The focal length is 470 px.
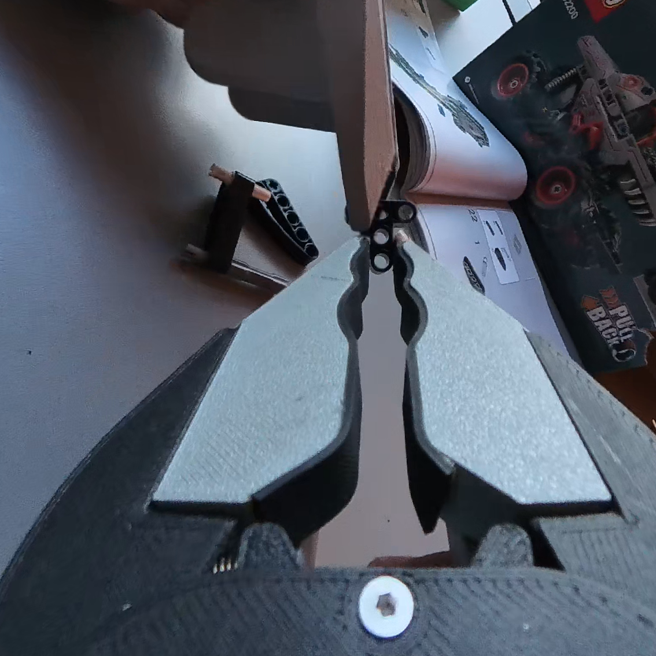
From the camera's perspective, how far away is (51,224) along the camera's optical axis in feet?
0.49

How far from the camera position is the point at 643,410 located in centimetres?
34.3

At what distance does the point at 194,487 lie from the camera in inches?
2.78

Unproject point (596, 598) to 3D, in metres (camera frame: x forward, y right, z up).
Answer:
(0.050, 0.030, -0.029)

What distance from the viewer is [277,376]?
8.7cm

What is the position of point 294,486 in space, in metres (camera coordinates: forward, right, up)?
(0.070, -0.004, -0.022)

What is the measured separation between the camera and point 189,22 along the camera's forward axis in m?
0.13

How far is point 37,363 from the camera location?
13.8 cm

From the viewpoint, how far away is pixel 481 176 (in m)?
0.28

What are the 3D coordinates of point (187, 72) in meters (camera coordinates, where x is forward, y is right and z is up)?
(0.197, -0.058, 0.109)

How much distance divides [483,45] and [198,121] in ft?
1.20

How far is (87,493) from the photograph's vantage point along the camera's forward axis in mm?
72

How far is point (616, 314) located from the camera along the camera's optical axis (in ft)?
1.01
